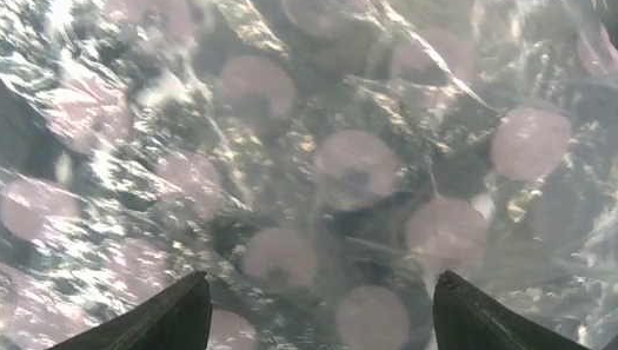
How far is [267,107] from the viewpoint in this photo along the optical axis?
171mm

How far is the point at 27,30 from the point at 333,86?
0.103 metres

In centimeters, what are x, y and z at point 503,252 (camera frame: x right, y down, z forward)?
(6.7, 2.7, 17.1)

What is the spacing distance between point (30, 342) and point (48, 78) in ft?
0.339

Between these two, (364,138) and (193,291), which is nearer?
(193,291)

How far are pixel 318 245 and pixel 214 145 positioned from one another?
4.9 centimetres

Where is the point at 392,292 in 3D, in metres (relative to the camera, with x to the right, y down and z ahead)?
(0.030, 0.042, 0.179)

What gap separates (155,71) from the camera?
17.3cm

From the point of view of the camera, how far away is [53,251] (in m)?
0.190

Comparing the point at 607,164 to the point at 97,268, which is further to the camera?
the point at 97,268

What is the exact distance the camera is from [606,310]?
171 mm

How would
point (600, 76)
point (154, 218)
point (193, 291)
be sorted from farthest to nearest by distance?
1. point (154, 218)
2. point (600, 76)
3. point (193, 291)

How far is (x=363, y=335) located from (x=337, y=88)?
0.088m

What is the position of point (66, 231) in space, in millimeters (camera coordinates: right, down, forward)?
(-89, 21, 188)

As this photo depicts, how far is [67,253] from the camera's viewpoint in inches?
7.48

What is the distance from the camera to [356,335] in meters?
0.183

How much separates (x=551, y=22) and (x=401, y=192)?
2.72 inches

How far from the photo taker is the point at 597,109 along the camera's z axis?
0.159 m

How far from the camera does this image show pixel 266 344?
0.188m

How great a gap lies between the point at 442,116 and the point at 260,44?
6.2cm

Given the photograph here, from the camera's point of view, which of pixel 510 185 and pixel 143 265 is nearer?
pixel 510 185

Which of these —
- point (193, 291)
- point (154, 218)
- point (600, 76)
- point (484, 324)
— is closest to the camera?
point (484, 324)

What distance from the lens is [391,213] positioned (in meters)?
0.173
